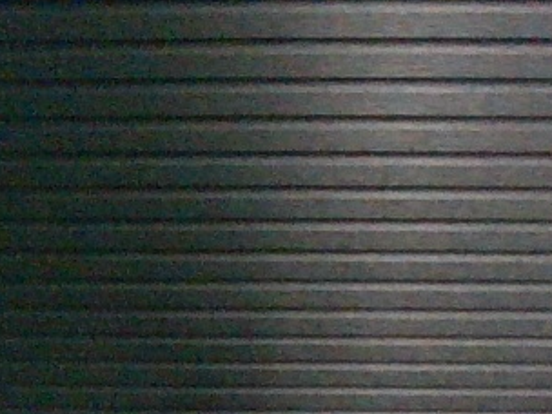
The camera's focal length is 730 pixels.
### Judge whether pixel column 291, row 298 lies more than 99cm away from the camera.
No.

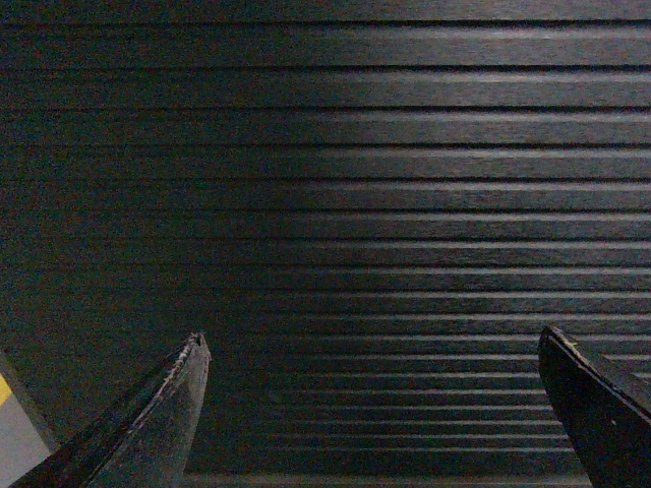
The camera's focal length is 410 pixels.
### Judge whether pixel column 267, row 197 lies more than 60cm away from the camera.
No.

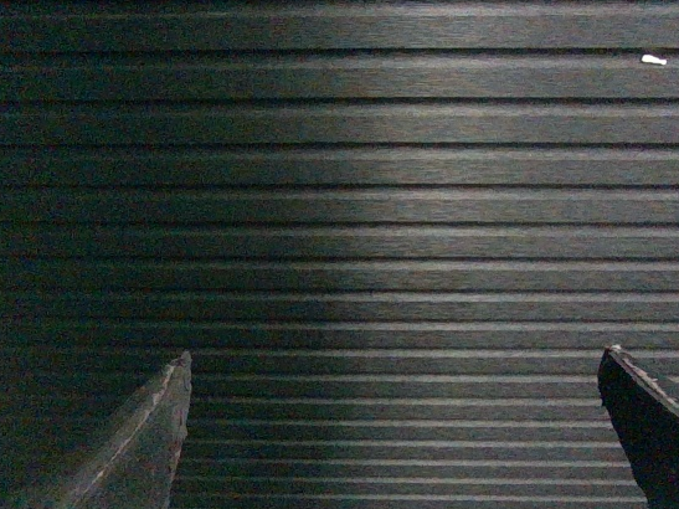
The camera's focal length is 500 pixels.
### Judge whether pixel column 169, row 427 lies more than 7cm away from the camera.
Yes.

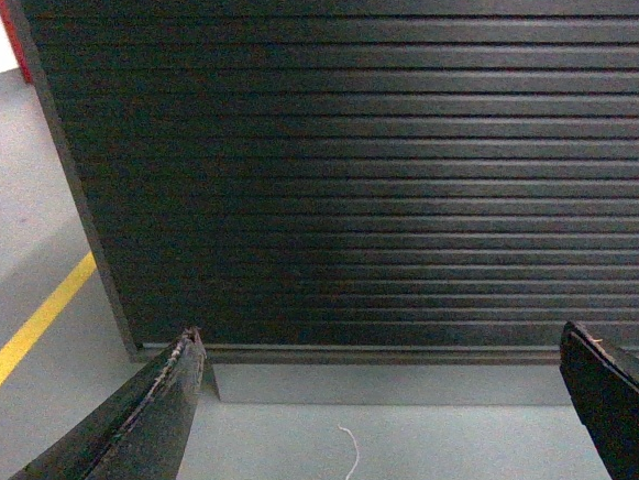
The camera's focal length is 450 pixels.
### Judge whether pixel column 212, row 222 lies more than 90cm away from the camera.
No.

